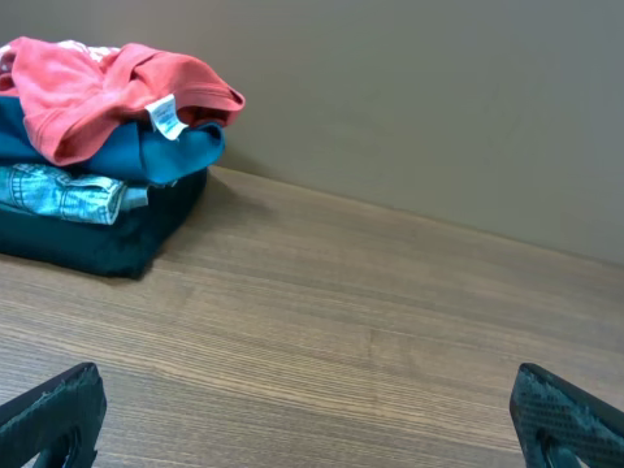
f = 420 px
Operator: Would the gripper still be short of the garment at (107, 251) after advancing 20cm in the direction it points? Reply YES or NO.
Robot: YES
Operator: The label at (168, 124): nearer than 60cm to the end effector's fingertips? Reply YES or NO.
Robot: YES
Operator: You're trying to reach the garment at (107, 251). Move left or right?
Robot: left
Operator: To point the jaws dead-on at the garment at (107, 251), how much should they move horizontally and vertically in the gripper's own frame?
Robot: left by 17.2cm; down by 9.6cm
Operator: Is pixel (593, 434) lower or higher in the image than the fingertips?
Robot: lower
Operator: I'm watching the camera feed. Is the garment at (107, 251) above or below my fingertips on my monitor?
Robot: above
